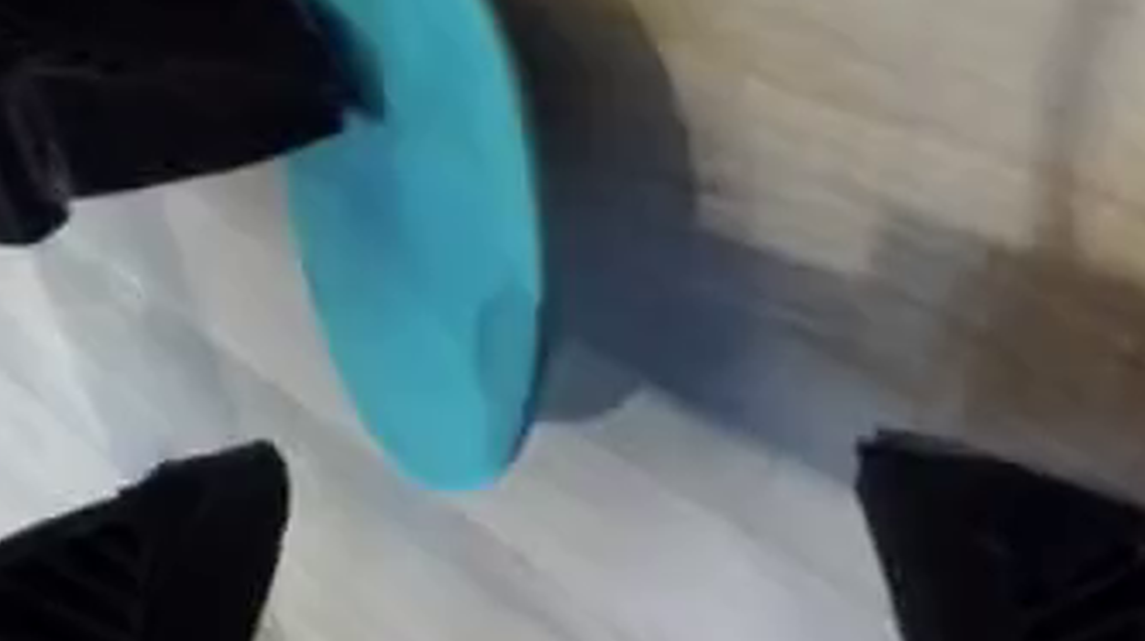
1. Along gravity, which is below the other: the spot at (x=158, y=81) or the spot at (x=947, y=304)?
The spot at (x=947, y=304).
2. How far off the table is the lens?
Approx. 16.7cm.
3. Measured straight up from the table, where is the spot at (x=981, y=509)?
Approx. 3.7cm.
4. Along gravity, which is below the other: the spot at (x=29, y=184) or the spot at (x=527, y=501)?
The spot at (x=527, y=501).
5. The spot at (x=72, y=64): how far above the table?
Approx. 6.2cm.
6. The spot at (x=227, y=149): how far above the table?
Approx. 4.4cm.
